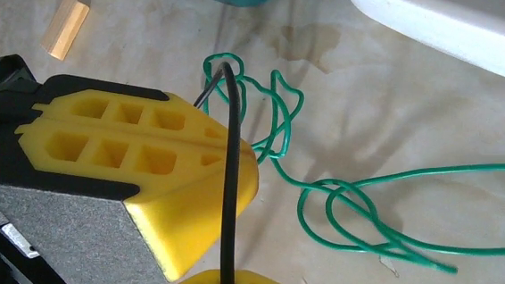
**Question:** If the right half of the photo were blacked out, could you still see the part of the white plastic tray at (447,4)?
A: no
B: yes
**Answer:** A

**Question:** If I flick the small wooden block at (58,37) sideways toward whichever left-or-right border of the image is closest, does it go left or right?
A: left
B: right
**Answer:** A

